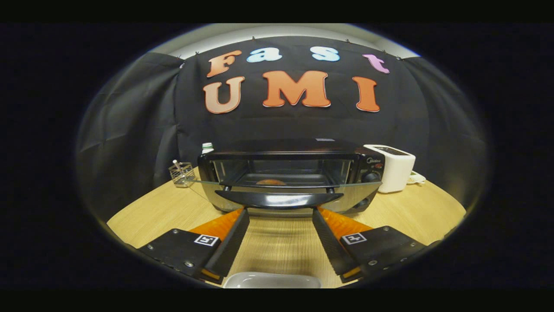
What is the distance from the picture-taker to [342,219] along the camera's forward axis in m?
0.114

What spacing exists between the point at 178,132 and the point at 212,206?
101.0 centimetres

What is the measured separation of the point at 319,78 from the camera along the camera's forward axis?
0.678 meters

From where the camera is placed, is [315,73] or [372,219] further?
[315,73]

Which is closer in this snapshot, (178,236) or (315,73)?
(178,236)

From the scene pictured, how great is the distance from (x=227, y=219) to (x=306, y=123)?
0.786 metres

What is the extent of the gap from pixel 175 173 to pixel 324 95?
925 millimetres

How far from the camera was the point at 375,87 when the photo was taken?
63.1cm

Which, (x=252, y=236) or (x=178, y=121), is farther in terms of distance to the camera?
(x=178, y=121)

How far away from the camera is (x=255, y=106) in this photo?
2.649ft

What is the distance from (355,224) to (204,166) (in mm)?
285

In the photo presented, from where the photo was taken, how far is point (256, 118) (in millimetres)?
839

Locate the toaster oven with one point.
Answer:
[290,173]

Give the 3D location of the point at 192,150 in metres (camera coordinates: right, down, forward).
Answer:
(-0.744, -0.108, 1.030)

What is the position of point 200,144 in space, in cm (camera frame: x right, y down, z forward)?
(-63.7, -15.7, 99.0)

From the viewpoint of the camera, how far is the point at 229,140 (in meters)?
0.932

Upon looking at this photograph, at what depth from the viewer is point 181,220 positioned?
0.297 metres

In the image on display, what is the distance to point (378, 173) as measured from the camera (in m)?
0.240
